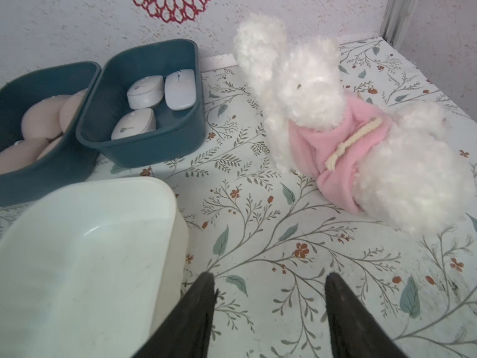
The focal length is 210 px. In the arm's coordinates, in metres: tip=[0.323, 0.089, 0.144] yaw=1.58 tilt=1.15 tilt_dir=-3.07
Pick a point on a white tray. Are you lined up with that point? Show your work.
White tray: at (67, 258)
Going straight down, the gripper lands at: (287, 320)
Error right in the image ~ -0.258 m
Error up in the image ~ 0.055 m
Image right, in the arm's axes = (cos(yaw), sin(yaw)) = (cos(1.58), sin(1.58)) = (-0.009, 1.000)
Image up, in the arm's axes = (-sin(yaw), cos(yaw)) = (-1.000, -0.009)
Move = error right * image right + error up * image up = -0.258 * (-0.009, 1.000) + 0.055 * (-1.000, -0.009) = (-0.053, -0.258) m
Target = tip + move = (0.323, 0.089) + (-0.053, -0.258) = (0.270, -0.169) m
Length of the move = sqrt((-0.053)**2 + (-0.258)**2) = 0.263 m
Lined up (within 0.02 m)? 0.263 >= 0.02, so no
